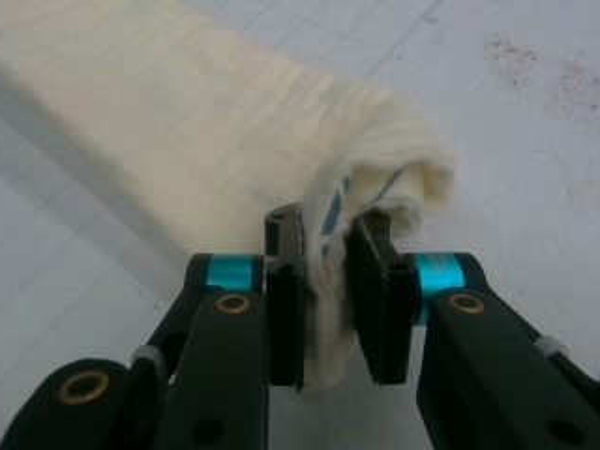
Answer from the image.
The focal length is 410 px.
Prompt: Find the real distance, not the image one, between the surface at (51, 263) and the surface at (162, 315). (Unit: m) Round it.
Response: approximately 0.04 meters

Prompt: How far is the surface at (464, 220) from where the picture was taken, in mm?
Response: approximately 116 millimeters

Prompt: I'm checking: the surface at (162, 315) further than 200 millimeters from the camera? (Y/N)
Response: N

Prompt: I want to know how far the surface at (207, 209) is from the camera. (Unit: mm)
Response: approximately 119 millimeters

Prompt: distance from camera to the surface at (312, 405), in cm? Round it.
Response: approximately 9 centimeters

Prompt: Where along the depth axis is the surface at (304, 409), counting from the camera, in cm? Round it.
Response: approximately 10 centimeters

